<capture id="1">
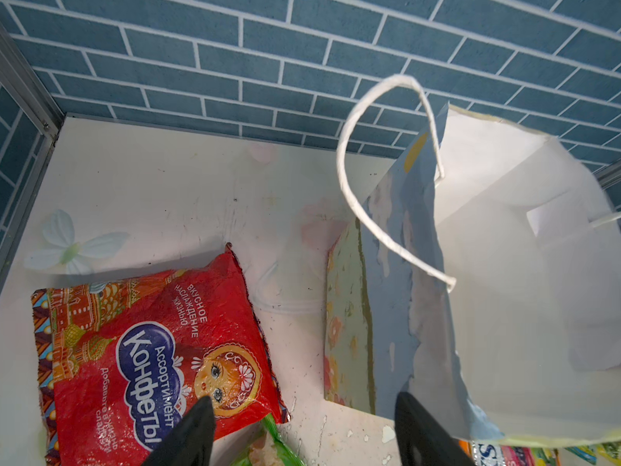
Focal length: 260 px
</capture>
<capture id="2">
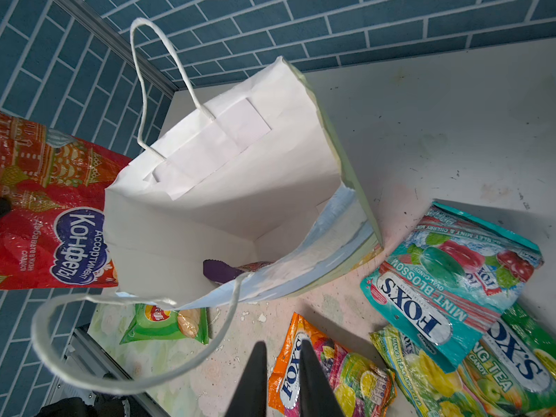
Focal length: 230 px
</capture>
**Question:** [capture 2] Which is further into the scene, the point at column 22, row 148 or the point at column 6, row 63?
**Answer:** The point at column 6, row 63 is further.

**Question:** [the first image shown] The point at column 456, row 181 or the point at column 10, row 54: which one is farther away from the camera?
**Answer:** The point at column 10, row 54, I'd say.

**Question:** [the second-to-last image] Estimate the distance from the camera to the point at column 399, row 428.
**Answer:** Looks like 3.3 in.

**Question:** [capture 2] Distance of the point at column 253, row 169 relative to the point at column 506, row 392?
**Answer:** Somewhere around 13.4 in.

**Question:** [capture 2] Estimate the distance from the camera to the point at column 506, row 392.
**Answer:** That's 9.4 in.

